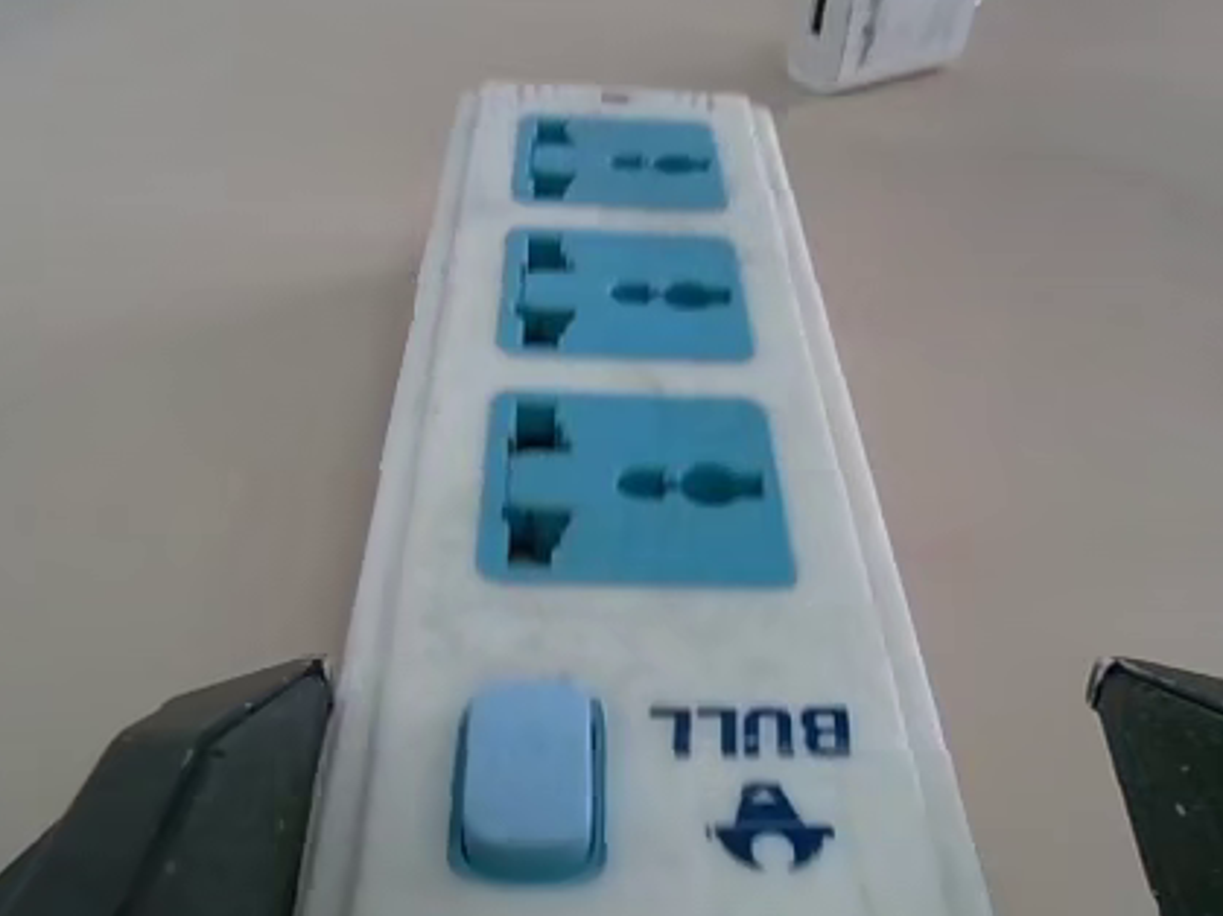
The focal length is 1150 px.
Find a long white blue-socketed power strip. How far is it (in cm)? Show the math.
Position in the image: (655, 611)
Opposite edges: (336, 709), (891, 556)
Size in the image = sqrt((891 - 336)^2 + (709 - 556)^2) = 576 px
Physical size ≈ 5.7 cm
Depth = focal length * physical size / size in the image = 1150 * 5.7 / 576 = 11.4 cm
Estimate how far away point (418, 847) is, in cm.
9.1
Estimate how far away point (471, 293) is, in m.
0.151
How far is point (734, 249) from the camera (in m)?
0.163
